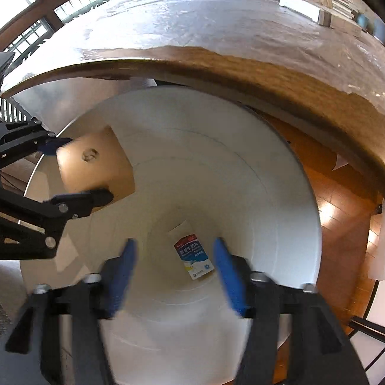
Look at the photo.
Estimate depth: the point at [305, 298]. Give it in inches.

2.3 in

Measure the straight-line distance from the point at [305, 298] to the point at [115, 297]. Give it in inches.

3.3 in

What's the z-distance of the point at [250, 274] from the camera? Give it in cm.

7.6 cm

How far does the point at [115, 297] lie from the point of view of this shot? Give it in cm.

6.5 cm

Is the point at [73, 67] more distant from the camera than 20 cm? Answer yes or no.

no

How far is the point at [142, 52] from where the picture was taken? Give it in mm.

65 mm

